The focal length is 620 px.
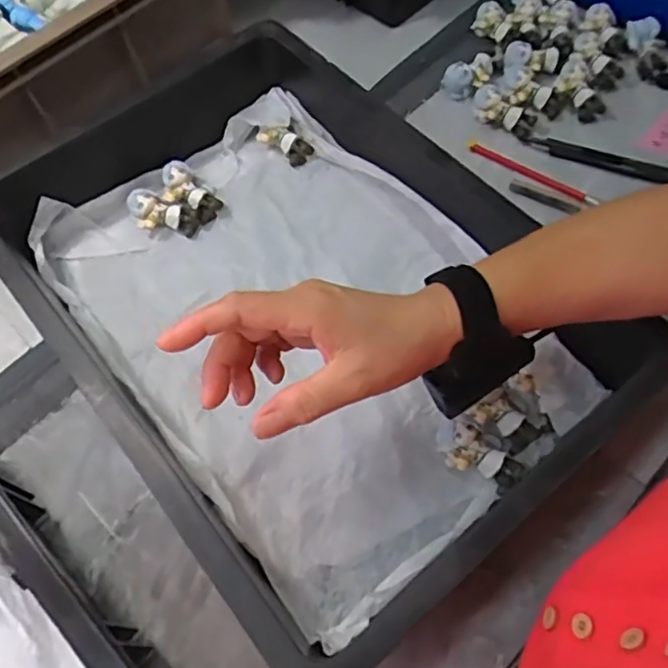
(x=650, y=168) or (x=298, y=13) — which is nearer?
(x=650, y=168)

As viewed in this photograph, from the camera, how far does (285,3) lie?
0.607 metres

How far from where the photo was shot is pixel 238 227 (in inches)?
21.63

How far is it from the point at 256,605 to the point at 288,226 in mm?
323

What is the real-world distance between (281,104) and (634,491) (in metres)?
0.428

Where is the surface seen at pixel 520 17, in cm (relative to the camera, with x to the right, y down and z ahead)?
(16.4, -27.9, 53.8)

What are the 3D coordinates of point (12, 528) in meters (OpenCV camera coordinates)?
(-0.184, 0.111, 0.358)

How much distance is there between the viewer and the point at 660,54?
512mm

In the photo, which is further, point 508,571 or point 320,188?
point 320,188

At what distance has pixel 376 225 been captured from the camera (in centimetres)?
53.8

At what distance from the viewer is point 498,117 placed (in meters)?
0.528

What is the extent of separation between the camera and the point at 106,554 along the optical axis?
17.13 inches

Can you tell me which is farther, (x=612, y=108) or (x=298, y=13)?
(x=298, y=13)

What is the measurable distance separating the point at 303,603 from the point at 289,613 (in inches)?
0.80

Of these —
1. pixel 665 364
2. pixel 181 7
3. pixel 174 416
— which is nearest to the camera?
pixel 665 364

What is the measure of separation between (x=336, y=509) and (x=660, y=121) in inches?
16.18

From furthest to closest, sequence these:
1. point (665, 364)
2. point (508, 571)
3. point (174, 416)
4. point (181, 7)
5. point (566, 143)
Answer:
point (181, 7)
point (566, 143)
point (174, 416)
point (508, 571)
point (665, 364)

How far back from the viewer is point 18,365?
514 millimetres

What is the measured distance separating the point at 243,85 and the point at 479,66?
0.213m

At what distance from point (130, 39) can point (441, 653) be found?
22.14 inches

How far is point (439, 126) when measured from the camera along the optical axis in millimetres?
547

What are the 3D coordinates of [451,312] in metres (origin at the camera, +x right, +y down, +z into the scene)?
(0.065, -0.012, 0.339)

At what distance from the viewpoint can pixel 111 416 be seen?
1.259 ft
